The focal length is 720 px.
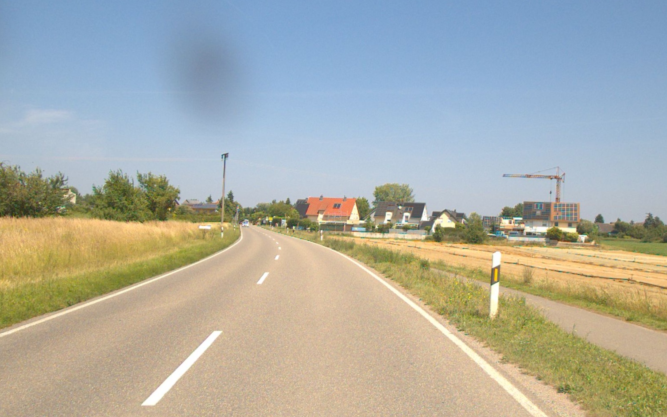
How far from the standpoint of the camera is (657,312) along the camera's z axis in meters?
17.3

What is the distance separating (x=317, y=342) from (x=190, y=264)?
59.9 feet

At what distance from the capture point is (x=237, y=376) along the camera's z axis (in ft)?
23.8

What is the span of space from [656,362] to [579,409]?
166 inches

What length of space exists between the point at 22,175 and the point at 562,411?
174ft

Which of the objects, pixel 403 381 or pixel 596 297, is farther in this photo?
pixel 596 297

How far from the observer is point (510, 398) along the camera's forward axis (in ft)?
21.0

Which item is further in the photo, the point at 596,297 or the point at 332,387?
the point at 596,297

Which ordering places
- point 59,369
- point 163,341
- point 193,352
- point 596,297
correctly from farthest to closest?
1. point 596,297
2. point 163,341
3. point 193,352
4. point 59,369

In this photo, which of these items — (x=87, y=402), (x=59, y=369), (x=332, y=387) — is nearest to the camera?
(x=87, y=402)

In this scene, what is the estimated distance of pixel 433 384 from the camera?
687cm

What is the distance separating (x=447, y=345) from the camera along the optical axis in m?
9.11

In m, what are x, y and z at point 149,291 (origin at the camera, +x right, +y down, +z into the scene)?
(-4.19, 1.80, 16.30)

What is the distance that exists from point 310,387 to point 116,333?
14.5 feet

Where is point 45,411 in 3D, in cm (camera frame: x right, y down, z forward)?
(-238, 160, 591)

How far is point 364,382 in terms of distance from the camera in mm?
6954

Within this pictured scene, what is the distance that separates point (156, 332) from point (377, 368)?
3888mm

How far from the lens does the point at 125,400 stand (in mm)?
6341

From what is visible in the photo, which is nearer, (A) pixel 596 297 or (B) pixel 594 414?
(B) pixel 594 414

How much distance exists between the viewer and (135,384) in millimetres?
6869

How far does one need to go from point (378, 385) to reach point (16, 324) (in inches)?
265

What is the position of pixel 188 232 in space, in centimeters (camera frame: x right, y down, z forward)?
(-1268, 198, 6257)

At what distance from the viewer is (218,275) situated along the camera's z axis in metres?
20.7
